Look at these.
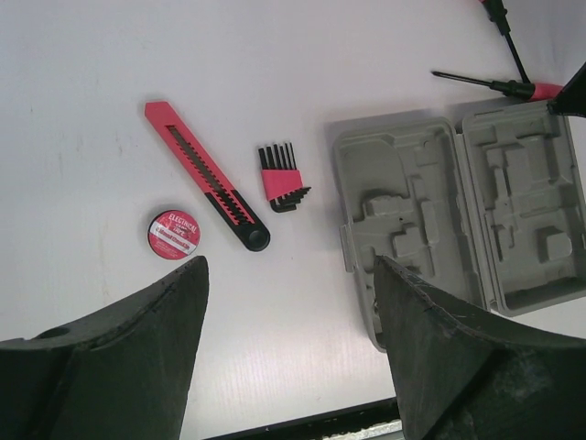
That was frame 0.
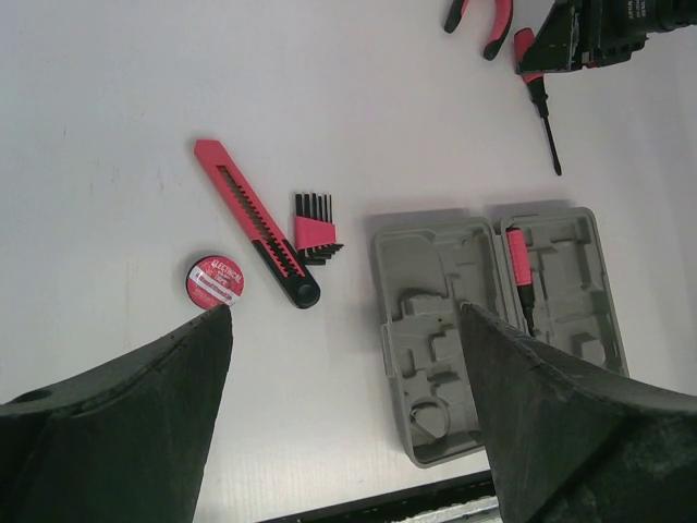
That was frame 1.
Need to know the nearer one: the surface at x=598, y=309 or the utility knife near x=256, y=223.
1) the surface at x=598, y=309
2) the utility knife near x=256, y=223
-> 2) the utility knife near x=256, y=223
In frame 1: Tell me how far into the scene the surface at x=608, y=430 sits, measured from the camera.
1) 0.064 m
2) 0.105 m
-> 1) 0.064 m
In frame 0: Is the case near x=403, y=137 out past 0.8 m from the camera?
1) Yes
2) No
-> 2) No
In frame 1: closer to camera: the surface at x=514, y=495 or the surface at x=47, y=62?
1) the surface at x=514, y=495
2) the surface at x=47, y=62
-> 1) the surface at x=514, y=495
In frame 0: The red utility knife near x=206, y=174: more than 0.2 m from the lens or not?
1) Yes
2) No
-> 1) Yes
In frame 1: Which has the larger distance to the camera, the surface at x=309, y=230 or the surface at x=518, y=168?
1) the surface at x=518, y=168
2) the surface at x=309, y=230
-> 1) the surface at x=518, y=168
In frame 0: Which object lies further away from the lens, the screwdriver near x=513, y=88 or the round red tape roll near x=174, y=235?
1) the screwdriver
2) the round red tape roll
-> 1) the screwdriver
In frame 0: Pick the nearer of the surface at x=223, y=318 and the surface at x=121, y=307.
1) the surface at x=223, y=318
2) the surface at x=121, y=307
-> 2) the surface at x=121, y=307
